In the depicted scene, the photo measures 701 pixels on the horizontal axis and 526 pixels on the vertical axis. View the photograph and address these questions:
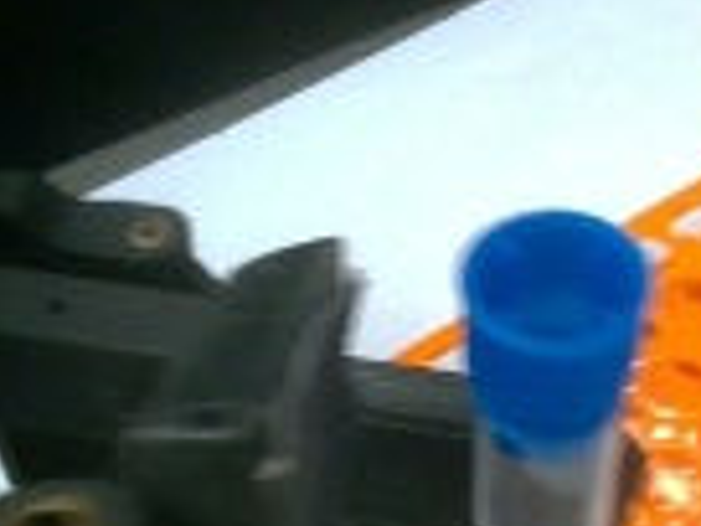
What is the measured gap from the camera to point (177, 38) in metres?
1.15

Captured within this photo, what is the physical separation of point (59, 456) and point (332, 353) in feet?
0.26

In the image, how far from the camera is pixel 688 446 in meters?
0.28

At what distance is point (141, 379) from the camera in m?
0.15

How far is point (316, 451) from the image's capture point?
0.272ft

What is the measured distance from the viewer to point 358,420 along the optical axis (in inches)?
4.92

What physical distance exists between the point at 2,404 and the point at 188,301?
0.03 m

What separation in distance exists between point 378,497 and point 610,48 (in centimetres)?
40.3

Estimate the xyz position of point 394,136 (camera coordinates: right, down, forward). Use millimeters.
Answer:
(20, -55, 489)

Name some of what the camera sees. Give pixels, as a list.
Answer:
- cap (554, 322)

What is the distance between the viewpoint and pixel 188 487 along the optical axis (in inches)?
2.96

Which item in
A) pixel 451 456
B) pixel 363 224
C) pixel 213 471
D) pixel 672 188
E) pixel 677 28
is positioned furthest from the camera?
pixel 677 28

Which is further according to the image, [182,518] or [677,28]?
[677,28]

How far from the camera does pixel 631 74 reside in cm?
47.9

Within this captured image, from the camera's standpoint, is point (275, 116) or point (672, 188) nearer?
point (672, 188)

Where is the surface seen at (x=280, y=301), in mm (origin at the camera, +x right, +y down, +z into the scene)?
(-6, 3, 99)

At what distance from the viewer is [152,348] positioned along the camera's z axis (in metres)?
0.14
